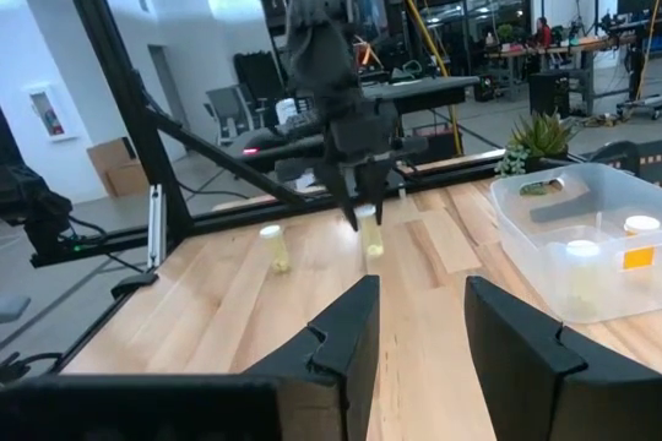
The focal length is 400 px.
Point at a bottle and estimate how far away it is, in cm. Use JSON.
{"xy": [271, 233], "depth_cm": 51.9}
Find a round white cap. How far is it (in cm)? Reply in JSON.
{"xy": [581, 249], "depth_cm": 32.0}
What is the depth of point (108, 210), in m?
3.52
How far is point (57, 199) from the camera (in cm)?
72.5
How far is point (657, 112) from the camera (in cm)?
415.3
